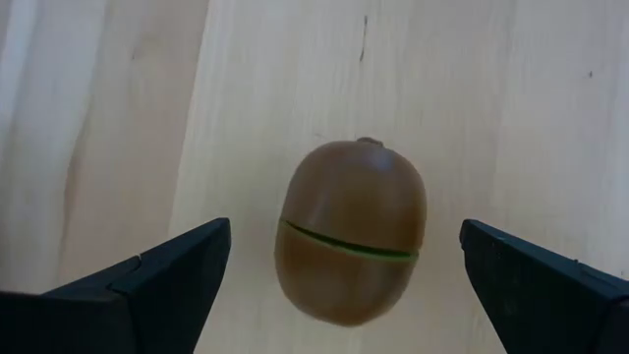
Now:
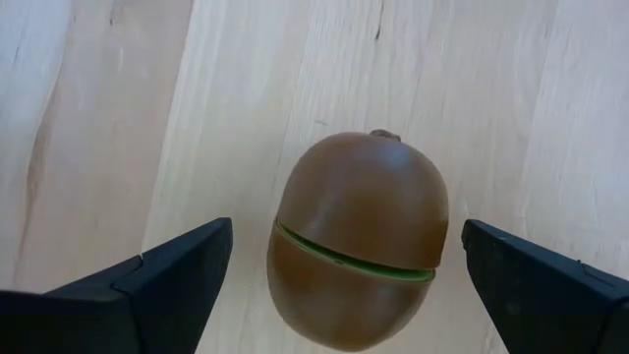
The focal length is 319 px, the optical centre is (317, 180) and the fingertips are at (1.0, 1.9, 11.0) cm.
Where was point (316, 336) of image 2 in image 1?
[320, 313]
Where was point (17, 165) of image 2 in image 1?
[55, 183]
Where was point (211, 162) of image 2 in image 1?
[224, 171]
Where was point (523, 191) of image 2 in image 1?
[495, 185]
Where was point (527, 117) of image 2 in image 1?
[495, 121]
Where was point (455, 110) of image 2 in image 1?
[432, 117]
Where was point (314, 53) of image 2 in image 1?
[308, 76]
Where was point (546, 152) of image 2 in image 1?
[514, 151]
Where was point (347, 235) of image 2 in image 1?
[340, 224]
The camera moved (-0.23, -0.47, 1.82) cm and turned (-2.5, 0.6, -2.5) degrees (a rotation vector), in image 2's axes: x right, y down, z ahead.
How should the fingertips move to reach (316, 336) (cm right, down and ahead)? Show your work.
Same point in image 1: (320, 313)
Lens distortion: small
With the camera's turn undone = (320, 313) rotated by (2.5, -0.6, 2.5) degrees = (311, 297)
Disparity in y = 297 - 336 = -39 px
Pixels from centre = 297 - 180 = 117 px
Depth = (focal length × move down - pixels from centre × move ahead) / disparity = (319 × (-0.47) - 117 × 1.82) / (-39) = (-149.93 - 212.94) / (-39) = -362.87 / (-39) = 9.3 cm
Right of the camera = (x - centre x) × depth / focal length = (316 - 317) × 9.3 / 319 = 0.0 cm
Down from the camera = (y - centre y) × depth / focal length = (336 - 180) × 9.3 / 319 = 4.5 cm
Offset = (right, down, depth) - fingertips = (0.0, 4.5, 9.3) - (1.0, 1.9, 11.0) = (-1.0, 2.6, -1.7) cm
If I closed now, would that point be between the fingertips? no
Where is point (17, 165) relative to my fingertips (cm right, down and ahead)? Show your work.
Same point in image 1: (55, 183)
Lens distortion: small
With the camera's turn undone = (55, 183) rotated by (2.5, -0.6, 2.5) degrees = (49, 157)
Disparity in x = 49 - 17 = 32 px
Pixels from centre = 49 - 317 = -268 px
Depth = (focal length × move right - pixels from centre × move ahead) / disparity = (319 × (-0.23) - (-268) × 1.82) / 32 = (-73.37 - (-487.76)) / 32 = 414.39 / 32 = 12.9 cm
Right of the camera ≈ -12.3 cm
Down from the camera ≈ -0.6 cm
Offset = (right, down, depth) - fingertips = (-12.3, -0.6, 12.9) - (1.0, 1.9, 11.0) = (-13.3, -2.5, 1.9) cm
If I closed now, would that point be between the fingertips? no
